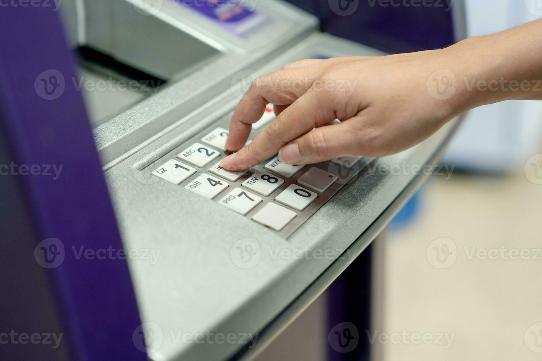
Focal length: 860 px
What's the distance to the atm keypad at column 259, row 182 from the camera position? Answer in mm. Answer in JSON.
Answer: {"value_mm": 480}
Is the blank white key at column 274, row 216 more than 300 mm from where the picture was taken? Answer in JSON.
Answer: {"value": true}
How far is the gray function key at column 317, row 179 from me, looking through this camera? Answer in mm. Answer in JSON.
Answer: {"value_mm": 487}
